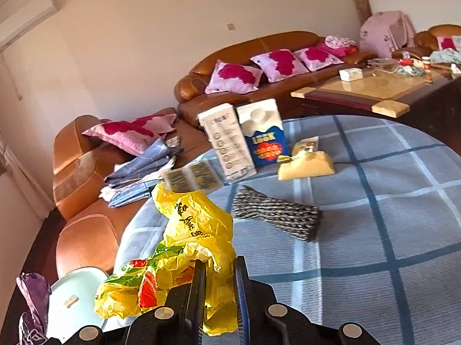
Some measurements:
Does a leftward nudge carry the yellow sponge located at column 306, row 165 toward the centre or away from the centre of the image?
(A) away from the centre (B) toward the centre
B

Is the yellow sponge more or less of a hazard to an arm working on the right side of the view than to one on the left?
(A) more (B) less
A

